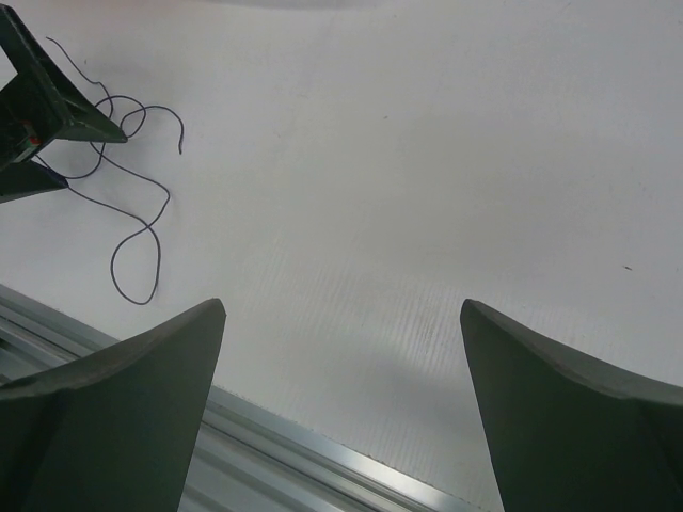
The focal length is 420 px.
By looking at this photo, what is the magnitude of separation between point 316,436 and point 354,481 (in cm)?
4.2

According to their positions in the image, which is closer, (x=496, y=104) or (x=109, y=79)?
(x=496, y=104)

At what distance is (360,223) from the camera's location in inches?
13.37

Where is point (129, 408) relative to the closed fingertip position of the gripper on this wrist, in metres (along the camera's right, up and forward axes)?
(-0.042, -0.012, -0.065)

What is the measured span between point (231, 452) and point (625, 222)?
0.338 metres

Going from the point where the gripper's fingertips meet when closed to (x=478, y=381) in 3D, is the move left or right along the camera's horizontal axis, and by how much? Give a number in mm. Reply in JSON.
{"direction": "right", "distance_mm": 44}

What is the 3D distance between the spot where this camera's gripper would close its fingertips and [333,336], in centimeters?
18.2

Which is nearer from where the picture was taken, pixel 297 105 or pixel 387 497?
pixel 387 497

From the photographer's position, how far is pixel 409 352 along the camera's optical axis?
30.6 cm

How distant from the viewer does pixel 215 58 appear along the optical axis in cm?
42.9

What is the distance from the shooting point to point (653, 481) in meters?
0.060

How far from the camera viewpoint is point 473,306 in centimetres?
14.1

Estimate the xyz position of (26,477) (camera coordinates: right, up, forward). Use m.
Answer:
(-0.047, -0.032, 0.061)

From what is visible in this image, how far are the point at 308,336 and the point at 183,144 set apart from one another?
0.776 ft

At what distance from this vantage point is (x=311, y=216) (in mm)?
355

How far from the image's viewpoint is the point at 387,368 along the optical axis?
1.012ft

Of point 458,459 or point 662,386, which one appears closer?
point 662,386

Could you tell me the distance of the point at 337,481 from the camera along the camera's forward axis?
302 millimetres

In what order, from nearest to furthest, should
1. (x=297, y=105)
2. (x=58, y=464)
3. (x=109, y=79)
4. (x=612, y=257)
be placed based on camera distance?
(x=58, y=464) < (x=612, y=257) < (x=297, y=105) < (x=109, y=79)

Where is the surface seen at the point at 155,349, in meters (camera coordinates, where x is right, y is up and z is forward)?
(-0.043, -0.020, 0.096)

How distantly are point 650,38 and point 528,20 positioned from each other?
8.7cm

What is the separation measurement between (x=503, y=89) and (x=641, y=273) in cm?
17.1

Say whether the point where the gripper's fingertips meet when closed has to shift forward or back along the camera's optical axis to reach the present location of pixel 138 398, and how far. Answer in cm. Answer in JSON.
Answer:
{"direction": "back", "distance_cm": 6.1}

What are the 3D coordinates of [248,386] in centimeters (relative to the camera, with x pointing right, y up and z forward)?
(-7.7, -10.2, 33.9)

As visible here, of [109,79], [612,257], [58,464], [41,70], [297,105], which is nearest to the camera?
[58,464]

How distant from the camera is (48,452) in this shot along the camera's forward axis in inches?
2.45

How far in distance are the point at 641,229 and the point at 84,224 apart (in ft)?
1.628
